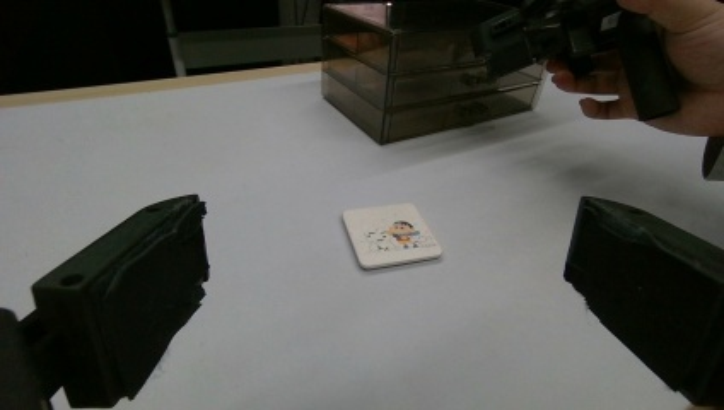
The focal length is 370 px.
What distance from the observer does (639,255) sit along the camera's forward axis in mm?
72

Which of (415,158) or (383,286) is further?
(415,158)

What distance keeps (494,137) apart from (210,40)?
1.511 metres

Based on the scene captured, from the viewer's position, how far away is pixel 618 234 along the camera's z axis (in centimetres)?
7.7

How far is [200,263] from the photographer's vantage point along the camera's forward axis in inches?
3.39

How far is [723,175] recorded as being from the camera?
27.7 cm

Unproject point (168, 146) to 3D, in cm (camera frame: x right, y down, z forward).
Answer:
(-17.7, -5.4, 33.7)

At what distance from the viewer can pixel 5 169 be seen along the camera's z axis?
0.960 ft

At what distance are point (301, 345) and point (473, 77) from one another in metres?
0.314

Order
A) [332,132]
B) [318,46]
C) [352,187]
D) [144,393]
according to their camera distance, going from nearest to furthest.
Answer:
[144,393] < [352,187] < [332,132] < [318,46]

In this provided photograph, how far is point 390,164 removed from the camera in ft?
1.116

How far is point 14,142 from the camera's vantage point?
0.324 m

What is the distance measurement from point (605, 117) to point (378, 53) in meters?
0.220

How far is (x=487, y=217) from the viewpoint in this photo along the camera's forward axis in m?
0.288

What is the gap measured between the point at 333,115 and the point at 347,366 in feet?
0.960

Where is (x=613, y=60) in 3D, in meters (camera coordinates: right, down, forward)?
(0.220, -0.127, 0.322)

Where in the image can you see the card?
(391, 234)

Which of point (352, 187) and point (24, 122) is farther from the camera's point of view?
point (24, 122)
